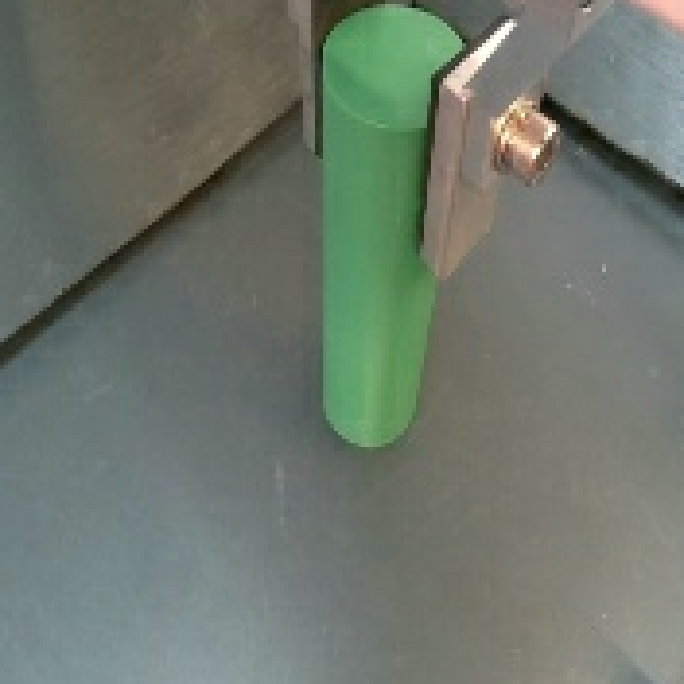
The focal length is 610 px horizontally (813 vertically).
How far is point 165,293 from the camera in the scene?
0.735 feet

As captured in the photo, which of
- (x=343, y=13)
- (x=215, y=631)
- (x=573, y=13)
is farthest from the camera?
(x=215, y=631)

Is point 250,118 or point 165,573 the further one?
point 250,118

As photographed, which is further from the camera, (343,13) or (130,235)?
(130,235)

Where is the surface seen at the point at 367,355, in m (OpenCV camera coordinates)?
(0.007, 0.003, 0.173)

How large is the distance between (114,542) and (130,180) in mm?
98

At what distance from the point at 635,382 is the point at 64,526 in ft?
0.624

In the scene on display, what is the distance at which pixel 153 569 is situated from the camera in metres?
0.180

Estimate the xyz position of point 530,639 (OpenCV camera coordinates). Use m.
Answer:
(0.053, 0.063, 0.174)

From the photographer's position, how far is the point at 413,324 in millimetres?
169

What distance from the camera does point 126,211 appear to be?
0.223m

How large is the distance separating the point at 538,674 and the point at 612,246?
13.1cm

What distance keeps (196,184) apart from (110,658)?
5.18 inches

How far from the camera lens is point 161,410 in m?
0.203

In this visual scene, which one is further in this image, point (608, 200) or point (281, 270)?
point (608, 200)

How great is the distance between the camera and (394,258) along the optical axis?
5.80 inches

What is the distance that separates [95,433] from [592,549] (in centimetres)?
15.8

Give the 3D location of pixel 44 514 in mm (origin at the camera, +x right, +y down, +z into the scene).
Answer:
(-90, 39, 187)

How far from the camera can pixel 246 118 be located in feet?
0.817

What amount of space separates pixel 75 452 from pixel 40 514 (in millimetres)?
17

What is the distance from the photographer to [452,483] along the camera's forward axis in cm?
19.4

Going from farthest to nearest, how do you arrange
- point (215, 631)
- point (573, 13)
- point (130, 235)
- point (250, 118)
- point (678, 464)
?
point (250, 118) → point (130, 235) → point (678, 464) → point (215, 631) → point (573, 13)

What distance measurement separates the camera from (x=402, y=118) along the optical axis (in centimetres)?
12.6
